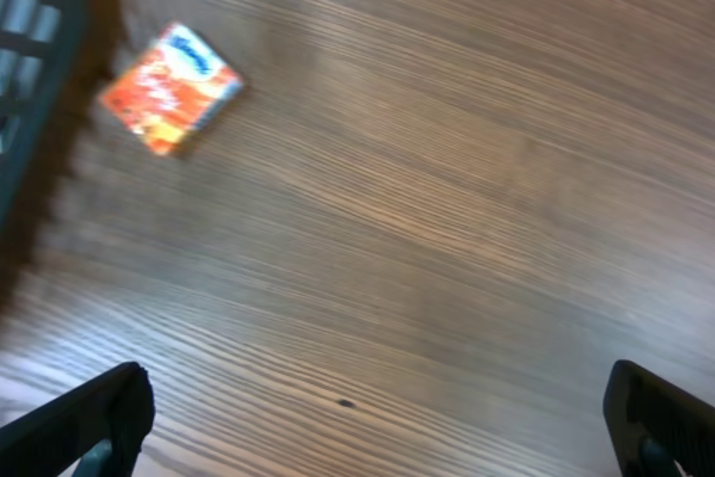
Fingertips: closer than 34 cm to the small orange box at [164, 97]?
Yep
